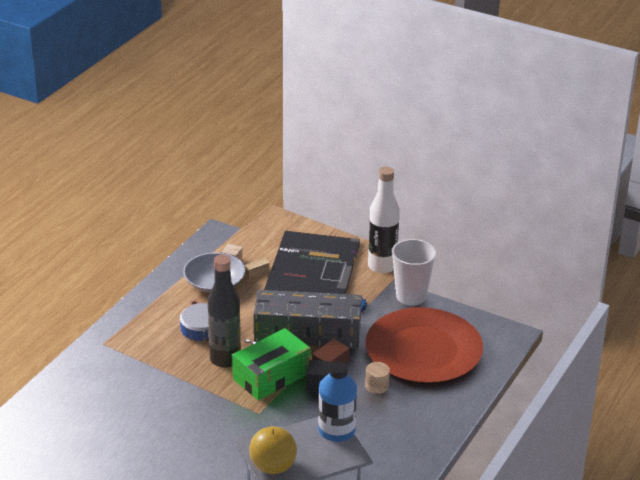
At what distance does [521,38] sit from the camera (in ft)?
9.97

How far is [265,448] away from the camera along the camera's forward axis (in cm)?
245.7

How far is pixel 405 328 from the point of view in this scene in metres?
2.96

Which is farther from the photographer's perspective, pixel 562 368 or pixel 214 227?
pixel 214 227

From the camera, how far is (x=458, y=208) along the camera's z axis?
3.34 metres

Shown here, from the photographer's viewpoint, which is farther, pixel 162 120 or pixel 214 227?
pixel 162 120

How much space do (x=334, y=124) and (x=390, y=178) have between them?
434 millimetres

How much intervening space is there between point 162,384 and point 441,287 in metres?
0.89

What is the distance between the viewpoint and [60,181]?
4.96 meters

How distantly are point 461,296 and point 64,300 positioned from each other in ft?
4.75

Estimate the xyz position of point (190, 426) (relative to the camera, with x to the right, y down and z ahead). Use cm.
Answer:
(-23.3, 33.6, 272.6)

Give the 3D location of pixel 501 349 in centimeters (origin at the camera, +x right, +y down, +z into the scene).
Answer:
(35.0, 21.1, 291.5)

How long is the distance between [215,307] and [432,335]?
44.5cm

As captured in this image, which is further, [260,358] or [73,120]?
[73,120]

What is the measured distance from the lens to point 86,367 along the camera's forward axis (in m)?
2.86

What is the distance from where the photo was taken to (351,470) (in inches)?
99.11

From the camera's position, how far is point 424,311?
2988 mm

